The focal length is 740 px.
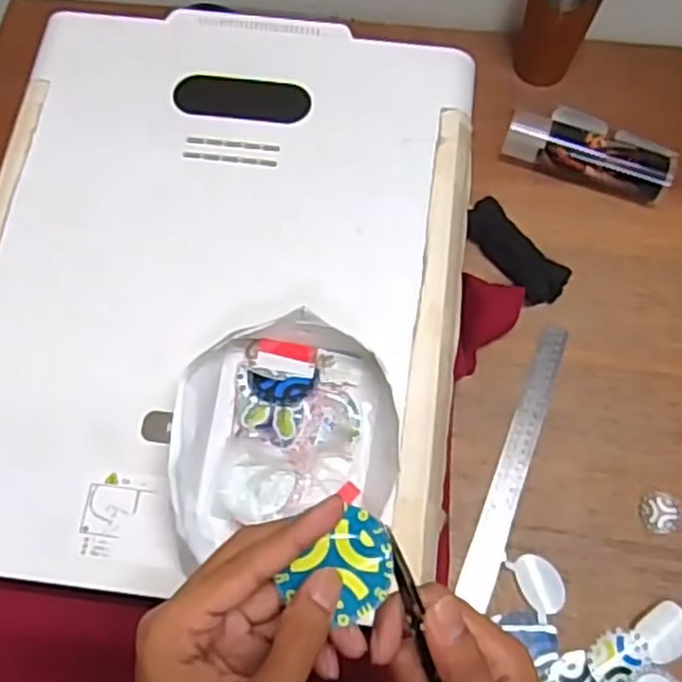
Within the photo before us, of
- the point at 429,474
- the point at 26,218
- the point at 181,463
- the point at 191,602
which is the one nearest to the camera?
the point at 191,602

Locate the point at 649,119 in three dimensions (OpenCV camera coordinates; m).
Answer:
(0.360, -0.258, 0.864)

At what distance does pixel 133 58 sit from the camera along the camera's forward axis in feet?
2.228

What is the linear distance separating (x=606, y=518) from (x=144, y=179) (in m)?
0.527

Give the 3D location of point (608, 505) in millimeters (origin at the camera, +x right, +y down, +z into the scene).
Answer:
(256, 157, 709)

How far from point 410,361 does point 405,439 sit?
62 millimetres

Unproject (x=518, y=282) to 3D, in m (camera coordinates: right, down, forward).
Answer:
(0.188, -0.062, 0.783)

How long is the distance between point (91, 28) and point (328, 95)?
0.770 ft

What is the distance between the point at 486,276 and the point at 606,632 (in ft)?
1.204

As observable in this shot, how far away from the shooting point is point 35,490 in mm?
551

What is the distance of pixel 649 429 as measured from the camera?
73.2cm

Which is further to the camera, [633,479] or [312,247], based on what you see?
[633,479]

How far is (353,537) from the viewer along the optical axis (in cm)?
33.5

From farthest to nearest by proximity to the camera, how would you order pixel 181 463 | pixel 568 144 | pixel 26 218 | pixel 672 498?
1. pixel 568 144
2. pixel 672 498
3. pixel 26 218
4. pixel 181 463

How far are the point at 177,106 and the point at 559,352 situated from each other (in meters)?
0.442

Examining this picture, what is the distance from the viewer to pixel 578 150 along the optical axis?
795 mm

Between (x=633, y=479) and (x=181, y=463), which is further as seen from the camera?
(x=633, y=479)

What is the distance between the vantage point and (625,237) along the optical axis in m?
0.806

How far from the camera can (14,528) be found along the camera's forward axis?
1.781 feet

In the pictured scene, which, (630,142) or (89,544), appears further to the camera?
(630,142)

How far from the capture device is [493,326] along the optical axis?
741 millimetres

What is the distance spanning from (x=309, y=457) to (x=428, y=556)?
115mm

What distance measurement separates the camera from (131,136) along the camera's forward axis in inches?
25.78
